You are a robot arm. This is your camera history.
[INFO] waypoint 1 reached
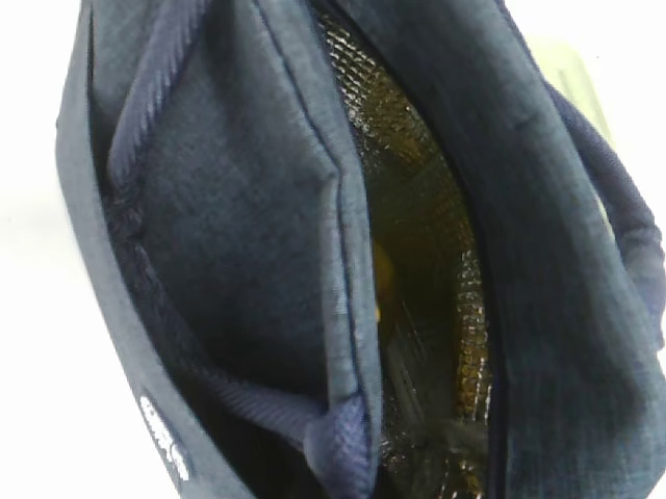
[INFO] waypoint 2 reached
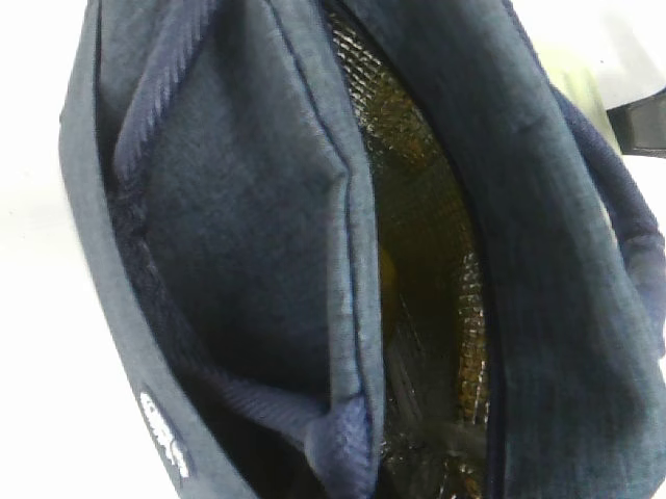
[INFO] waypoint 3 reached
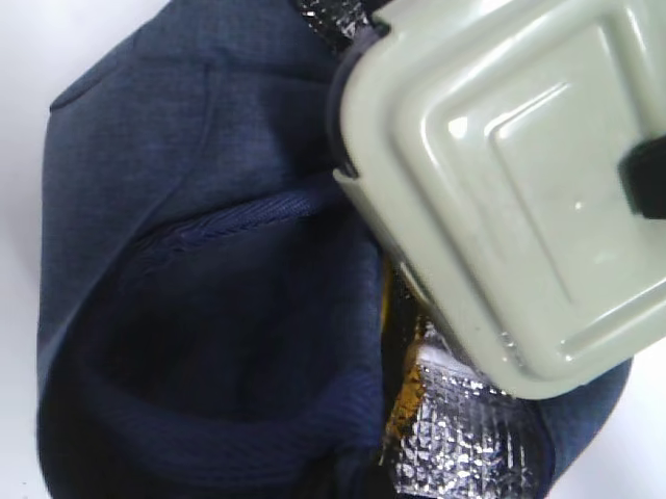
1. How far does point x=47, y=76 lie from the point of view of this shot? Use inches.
11.8 inches
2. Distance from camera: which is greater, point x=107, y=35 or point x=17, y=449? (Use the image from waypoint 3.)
Point x=107, y=35
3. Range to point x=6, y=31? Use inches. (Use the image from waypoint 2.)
11.8 inches
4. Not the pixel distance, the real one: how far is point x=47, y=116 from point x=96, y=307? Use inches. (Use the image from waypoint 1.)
4.5 inches
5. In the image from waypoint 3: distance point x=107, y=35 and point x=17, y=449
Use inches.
9.3 inches
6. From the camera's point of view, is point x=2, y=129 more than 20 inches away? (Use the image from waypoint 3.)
No
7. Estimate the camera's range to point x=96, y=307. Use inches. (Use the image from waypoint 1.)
11.2 inches
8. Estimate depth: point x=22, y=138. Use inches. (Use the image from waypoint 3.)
11.4 inches
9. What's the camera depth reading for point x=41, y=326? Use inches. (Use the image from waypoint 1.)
10.8 inches
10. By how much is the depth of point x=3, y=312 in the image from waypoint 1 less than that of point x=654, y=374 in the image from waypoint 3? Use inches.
3.5 inches
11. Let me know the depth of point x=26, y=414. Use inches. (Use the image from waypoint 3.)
10.4 inches
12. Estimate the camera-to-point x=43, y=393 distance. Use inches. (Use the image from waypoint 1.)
10.6 inches
